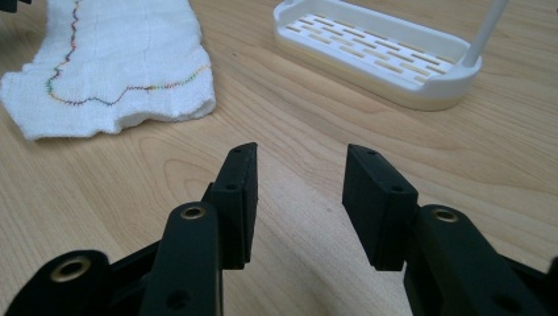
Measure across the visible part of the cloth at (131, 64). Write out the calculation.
Physical size ≈ 14.5 cm
Endpoints: (22, 70), (209, 61)
Size in pixels = √((209 − 22)² + (70 − 61)²) = 187 px
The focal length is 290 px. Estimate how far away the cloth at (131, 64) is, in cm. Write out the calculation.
Distance from the camera = focal length × physical size ÷ size in pixels = 290 × 14.5 ÷ 187 = 22.5 cm
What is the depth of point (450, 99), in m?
0.188
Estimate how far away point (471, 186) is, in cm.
15.5
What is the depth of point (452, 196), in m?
0.151
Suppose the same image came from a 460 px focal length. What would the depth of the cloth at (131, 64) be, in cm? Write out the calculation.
Distance from the camera = focal length × physical size ÷ size in pixels = 460 × 14.5 ÷ 187 = 35.7 cm
